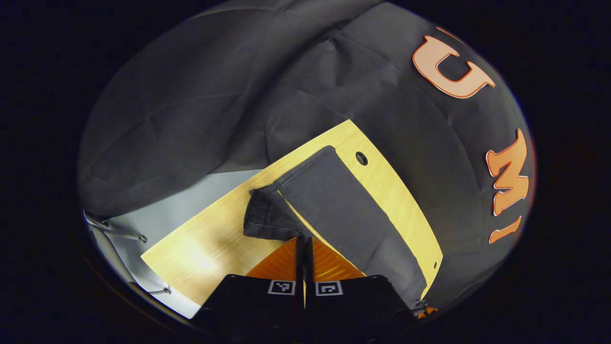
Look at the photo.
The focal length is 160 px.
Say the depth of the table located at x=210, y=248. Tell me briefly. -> 0.198 m from the camera.
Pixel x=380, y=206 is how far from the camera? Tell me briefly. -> 0.417 m from the camera.
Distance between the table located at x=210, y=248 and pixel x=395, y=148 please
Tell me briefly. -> It's about 0.679 m.
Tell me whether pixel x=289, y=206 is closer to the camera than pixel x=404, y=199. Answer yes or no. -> yes
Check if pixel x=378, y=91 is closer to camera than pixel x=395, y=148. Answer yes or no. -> yes
